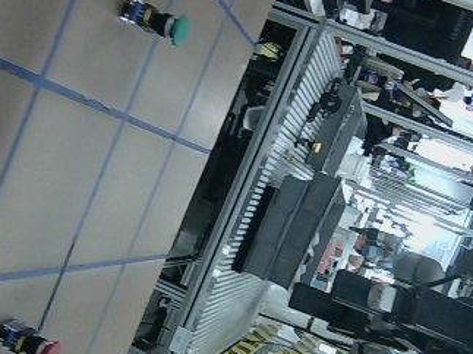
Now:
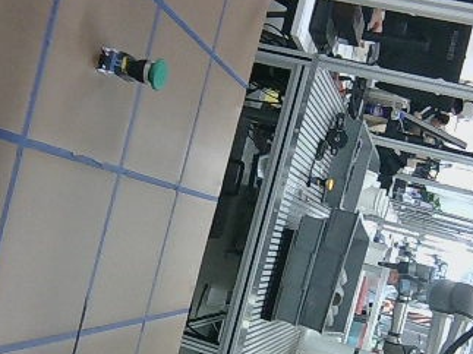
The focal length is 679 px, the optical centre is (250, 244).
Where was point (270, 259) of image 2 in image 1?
[248, 214]
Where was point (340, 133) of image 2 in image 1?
[334, 98]
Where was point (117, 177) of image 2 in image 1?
[121, 123]
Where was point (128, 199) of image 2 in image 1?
[127, 145]
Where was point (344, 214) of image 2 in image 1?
[327, 178]
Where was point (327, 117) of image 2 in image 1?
[324, 80]
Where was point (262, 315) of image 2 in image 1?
[233, 266]
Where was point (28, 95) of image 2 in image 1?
[51, 37]
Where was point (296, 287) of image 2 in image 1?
[270, 243]
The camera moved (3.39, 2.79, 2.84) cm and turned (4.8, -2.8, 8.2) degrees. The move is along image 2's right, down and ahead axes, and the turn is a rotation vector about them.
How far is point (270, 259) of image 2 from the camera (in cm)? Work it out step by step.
Match in image 1: (248, 214)
Lens distortion: small
Corrected for the turn = (248, 214) rotated by (-4.8, 2.8, -8.2) degrees = (281, 269)
Parallax in x = 281 − 270 = 11 px
Pixels from centre = 281 − 250 = 31 px
Depth = (focal length × move right − pixels from centre × move ahead) ÷ parallax = (679 × 3.39 − 31 × 2.84) ÷ 11 = (2301.81 − 88.04) ÷ 11 = 2213.77 ÷ 11 = 201.3 cm
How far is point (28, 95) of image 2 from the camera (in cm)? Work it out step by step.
Match in image 1: (51, 37)
Lens distortion: small
Corrected for the turn = (51, 37) rotated by (-4.8, 2.8, -8.2) degrees = (68, 127)
Parallax in x = 68 − 28 = 40 px
Pixels from centre = 68 − 250 = -182 px
Depth = (focal length × move right − pixels from centre × move ahead) ÷ parallax = (679 × 3.39 − (-182) × 2.84) ÷ 40 = (2301.81 − (-516.88)) ÷ 40 = 2818.69 ÷ 40 = 70.5 cm
